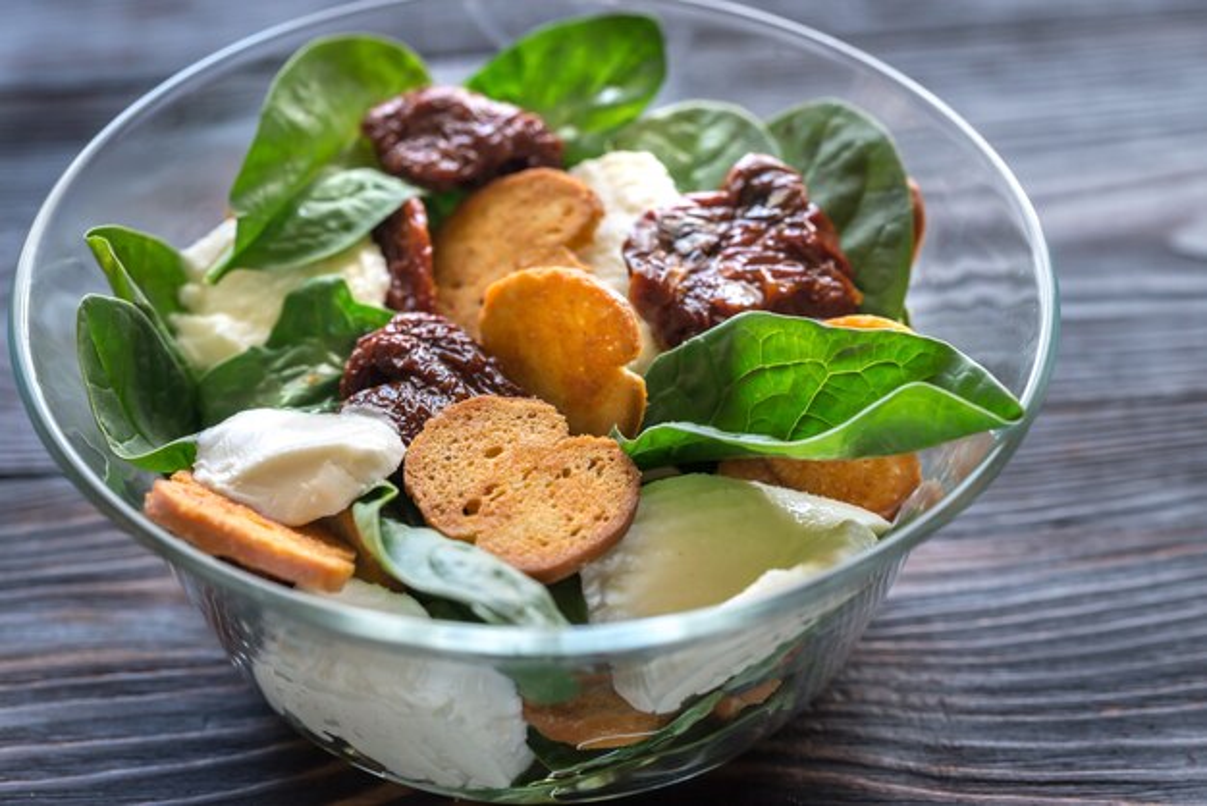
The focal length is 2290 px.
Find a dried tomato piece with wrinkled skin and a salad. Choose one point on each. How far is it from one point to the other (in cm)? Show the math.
Dried tomato piece with wrinkled skin: at (737, 255), depth ~ 46.2 cm
Salad: at (540, 361), depth ~ 44.2 cm
Offset across the image ~ 4.5 cm
Depth offset = 46.2 - 44.2 = 2.0 cm
Total distance = sqrt(offset across the image**2 + depth offset**2) = sqrt(4.5**2 + 2.0**2) = 4.9 cm
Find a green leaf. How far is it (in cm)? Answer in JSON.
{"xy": [812, 394], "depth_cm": 42.6}
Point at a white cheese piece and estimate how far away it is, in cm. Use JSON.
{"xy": [718, 571], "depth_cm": 40.8}
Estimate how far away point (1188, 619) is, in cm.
49.1
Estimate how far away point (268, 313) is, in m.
0.473
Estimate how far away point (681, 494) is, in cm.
41.7
